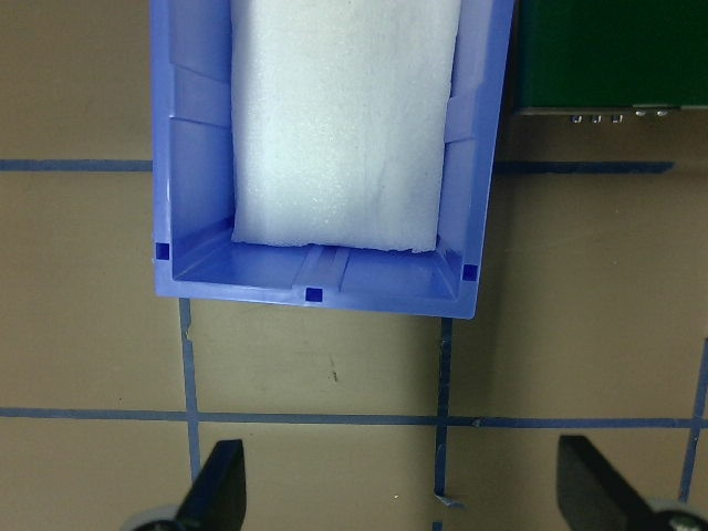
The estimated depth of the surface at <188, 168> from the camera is 329 mm.
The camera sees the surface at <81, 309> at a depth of 469 mm.
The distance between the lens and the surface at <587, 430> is 488 mm.
